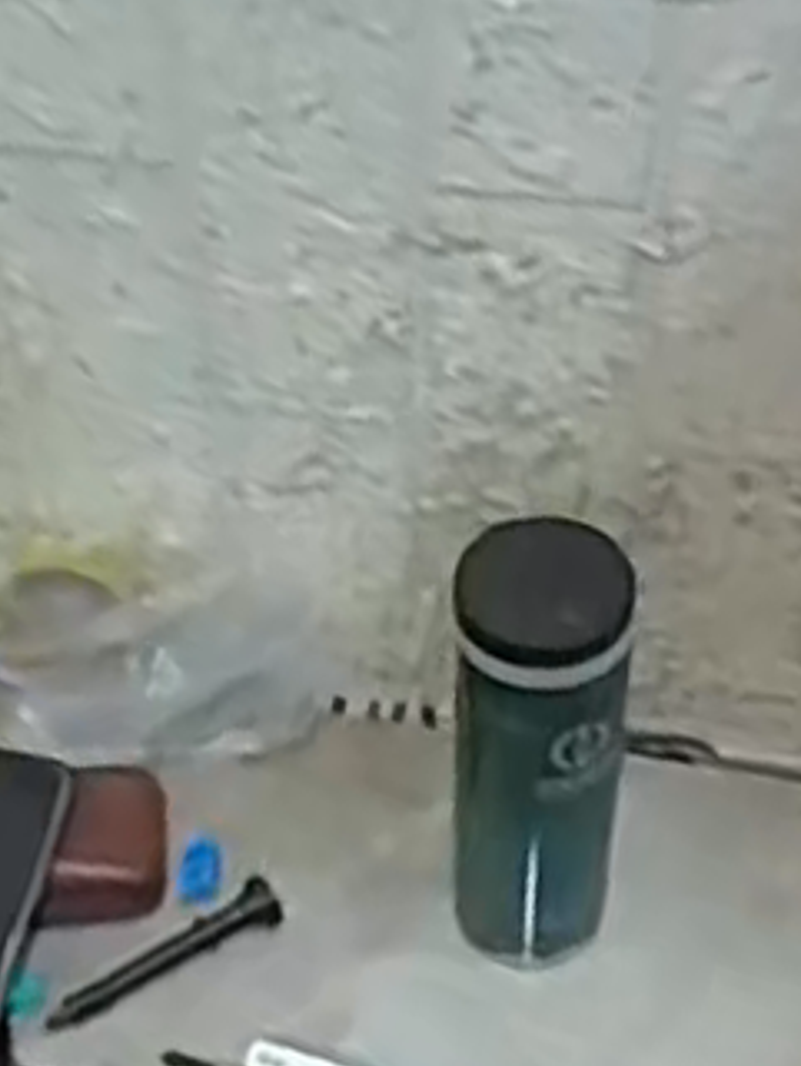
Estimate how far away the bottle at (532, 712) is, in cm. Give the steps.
Opposite edges: (540, 515), (540, 967)
True size ≈ 16.0 cm
Size in pixels = 967 − 515 = 452 px
Focal length ≈ 2000 px
Depth = focal length × true size / size in pixels = 2000 × 16.0 / 452 = 70.8 cm
